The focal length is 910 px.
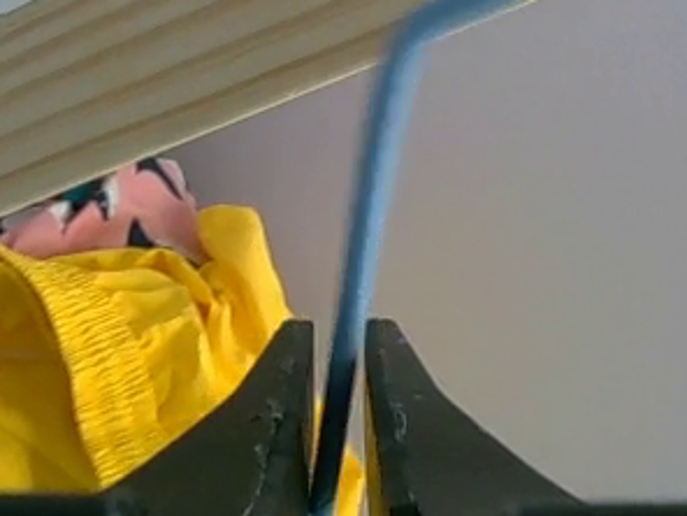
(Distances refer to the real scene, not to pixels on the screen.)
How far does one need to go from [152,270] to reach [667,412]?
454 mm

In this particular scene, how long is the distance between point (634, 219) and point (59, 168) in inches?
25.05

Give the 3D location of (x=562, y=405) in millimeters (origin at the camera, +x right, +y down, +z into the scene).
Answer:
(194, 129, 807)

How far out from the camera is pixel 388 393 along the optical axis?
0.347 ft

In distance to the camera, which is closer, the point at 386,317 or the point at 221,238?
the point at 221,238

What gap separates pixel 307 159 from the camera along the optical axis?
2.910 ft

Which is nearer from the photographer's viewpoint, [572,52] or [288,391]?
[288,391]

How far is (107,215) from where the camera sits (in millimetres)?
670

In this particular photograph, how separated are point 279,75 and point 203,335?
1.322 ft

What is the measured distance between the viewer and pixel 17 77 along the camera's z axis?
0.23 meters

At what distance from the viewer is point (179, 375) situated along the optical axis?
22.54 inches

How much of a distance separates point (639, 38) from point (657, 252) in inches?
7.32

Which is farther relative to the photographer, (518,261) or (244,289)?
(518,261)

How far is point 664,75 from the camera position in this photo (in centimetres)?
77.2

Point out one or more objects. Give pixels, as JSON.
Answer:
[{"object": "thin blue wire hanger", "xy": [374, 126]}]

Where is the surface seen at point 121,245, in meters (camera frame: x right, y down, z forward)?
(-0.163, -0.011, 0.665)

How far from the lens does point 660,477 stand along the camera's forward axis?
0.78m

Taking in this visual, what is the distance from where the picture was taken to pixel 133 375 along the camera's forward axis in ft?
1.80
